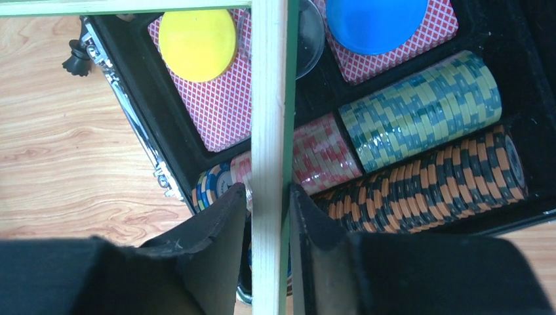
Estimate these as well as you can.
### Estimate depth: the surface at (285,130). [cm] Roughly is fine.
Approximately 12 centimetres

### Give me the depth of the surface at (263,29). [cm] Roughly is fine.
Approximately 11 centimetres

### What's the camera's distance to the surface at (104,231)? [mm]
Approximately 250 millimetres

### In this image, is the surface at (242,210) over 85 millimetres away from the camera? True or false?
True

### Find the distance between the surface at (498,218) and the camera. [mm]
Approximately 146 millimetres

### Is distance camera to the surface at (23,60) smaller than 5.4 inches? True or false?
False

